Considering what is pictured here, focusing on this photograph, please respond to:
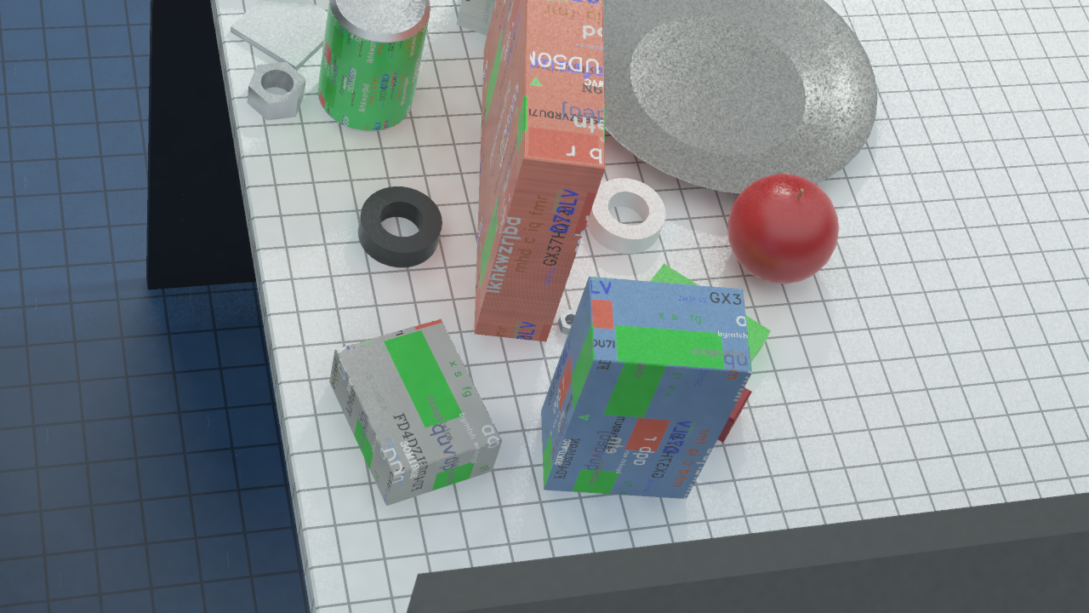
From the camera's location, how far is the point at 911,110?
1.543 metres

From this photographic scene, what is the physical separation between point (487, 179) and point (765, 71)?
0.297 meters

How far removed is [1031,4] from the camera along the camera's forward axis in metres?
1.643

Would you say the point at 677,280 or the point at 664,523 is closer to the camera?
the point at 664,523

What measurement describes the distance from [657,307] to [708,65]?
1.341 feet

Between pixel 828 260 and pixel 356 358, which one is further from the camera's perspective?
pixel 828 260

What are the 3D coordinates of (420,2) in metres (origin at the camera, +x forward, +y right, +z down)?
(1.359, -0.091, -0.222)

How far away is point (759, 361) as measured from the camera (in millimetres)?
1371

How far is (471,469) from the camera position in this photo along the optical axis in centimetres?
125.9

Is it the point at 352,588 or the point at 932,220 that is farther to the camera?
the point at 932,220

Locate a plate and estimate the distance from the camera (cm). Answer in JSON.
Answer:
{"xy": [736, 88], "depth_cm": 151.5}

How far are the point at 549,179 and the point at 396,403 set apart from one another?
0.611 feet

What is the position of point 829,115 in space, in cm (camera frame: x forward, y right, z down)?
(150.9, 23.1, -15.5)

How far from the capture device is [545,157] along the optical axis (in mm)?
1175

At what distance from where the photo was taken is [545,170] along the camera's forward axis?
3.877 feet

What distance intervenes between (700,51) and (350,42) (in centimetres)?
32.8

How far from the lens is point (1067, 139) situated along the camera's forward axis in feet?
5.111

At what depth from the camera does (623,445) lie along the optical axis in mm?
1229

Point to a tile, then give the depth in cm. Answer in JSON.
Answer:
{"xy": [283, 29], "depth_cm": 145.8}
